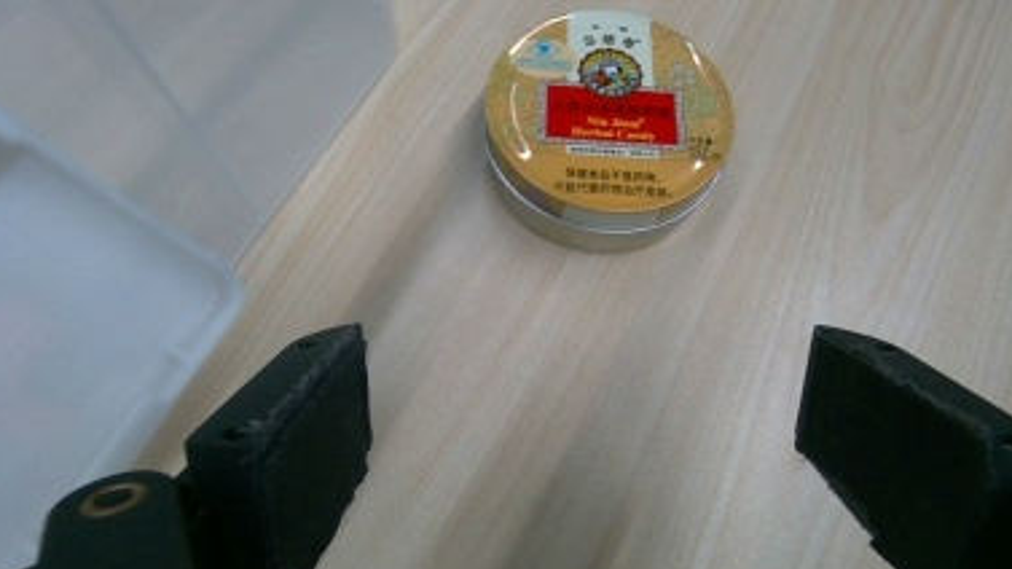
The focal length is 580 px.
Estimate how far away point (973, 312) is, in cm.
17.2
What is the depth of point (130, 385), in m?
0.098
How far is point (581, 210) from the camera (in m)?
0.151
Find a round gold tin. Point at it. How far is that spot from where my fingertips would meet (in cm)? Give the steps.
Where the fingertips would meet: pixel (584, 361), depth ≈ 11.4 cm
Round gold tin: pixel (610, 127), depth ≈ 15.9 cm
Ahead = object depth - fingertip depth = 15.9 - 11.4 = 4.5 cm
Right of the fingertips ≈ 1.1 cm
Down from the fingertips ≈ -6.1 cm
Distance = √(ahead² + right² + down²) = √(4.5² + 1.1² + (-6.1)²) = 7.7 cm
